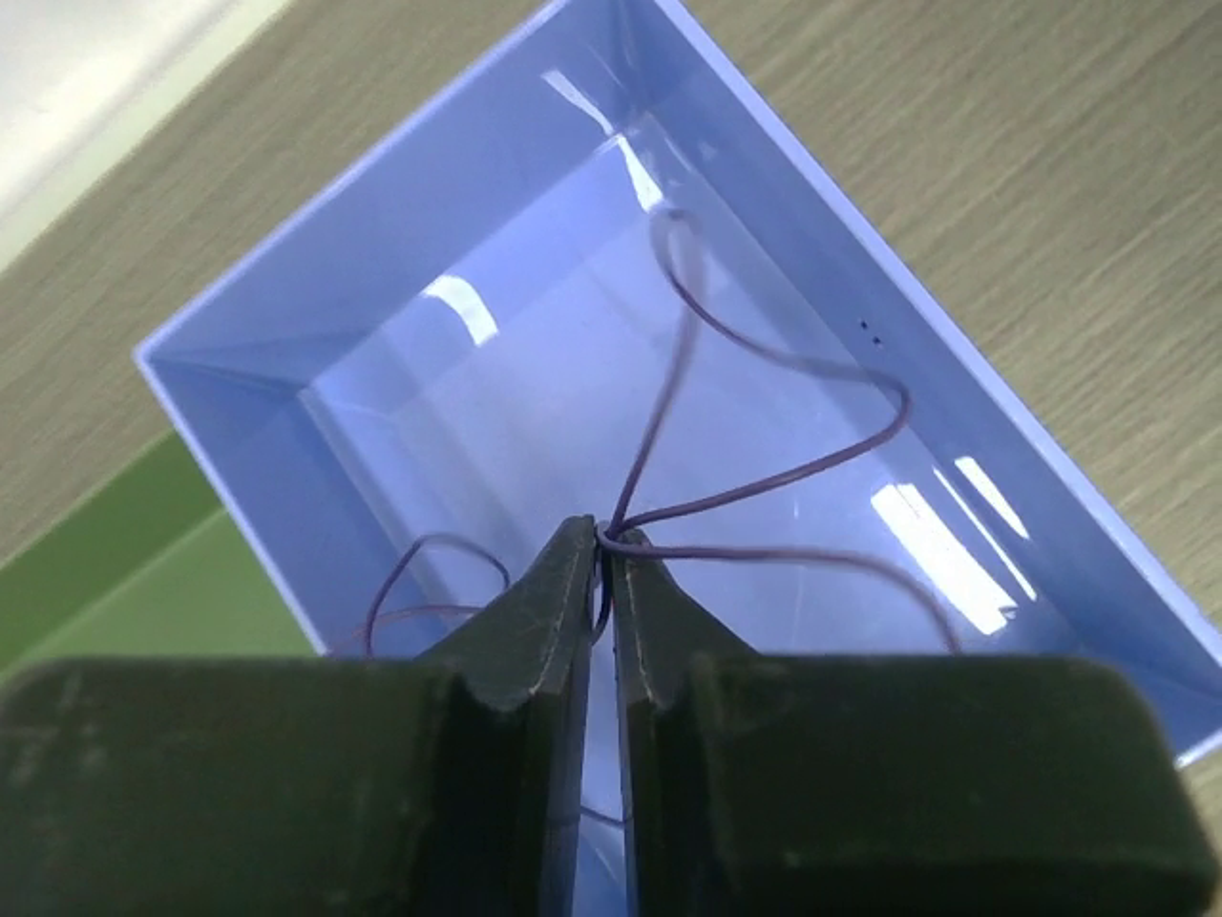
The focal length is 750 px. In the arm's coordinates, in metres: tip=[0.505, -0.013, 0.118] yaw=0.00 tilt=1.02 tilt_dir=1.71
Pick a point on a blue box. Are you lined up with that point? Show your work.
Blue box: pixel (440, 352)
Going straight down, the gripper lands at: (600, 547)
Gap right in the picture: about -0.079 m
Gap up in the picture: about 0.068 m
Picture right, in the arm's axes = (cos(yaw), sin(yaw)) = (cos(0.00), sin(0.00)) = (1.000, 0.000)
Picture up, in the arm's axes = (-sin(yaw), cos(yaw)) = (0.000, 1.000)
Move = gap right * picture right + gap up * picture up = -0.079 * (1.000, 0.000) + 0.068 * (0.000, 1.000) = (-0.079, 0.068) m
Goal = tip + move = (0.505, -0.013) + (-0.079, 0.068) = (0.426, 0.055) m
Distance to move = sqrt((-0.079)^2 + 0.068^2) = 0.104 m
Lined up (within 0.02 m)? 0.104 >= 0.02, so no
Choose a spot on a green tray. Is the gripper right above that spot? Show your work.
Green tray: pixel (146, 572)
Going straight down, the gripper lands at: (600, 547)
Gap right in the picture: about -0.196 m
Gap up in the picture: about -0.009 m
Picture right, in the arm's axes = (cos(yaw), sin(yaw)) = (cos(0.00), sin(0.00)) = (1.000, 0.000)
Picture up, in the arm's axes = (-sin(yaw), cos(yaw)) = (0.000, 1.000)
Move = gap right * picture right + gap up * picture up = -0.196 * (1.000, 0.000) + (-0.009) * (0.000, 1.000) = (-0.196, -0.009) m
Goal = tip + move = (0.505, -0.013) + (-0.196, -0.009) = (0.309, -0.022) m
Distance to move = sqrt((-0.196)^2 + (-0.009)^2) = 0.196 m
Lined up (within 0.02 m)? 0.196 >= 0.02, so no
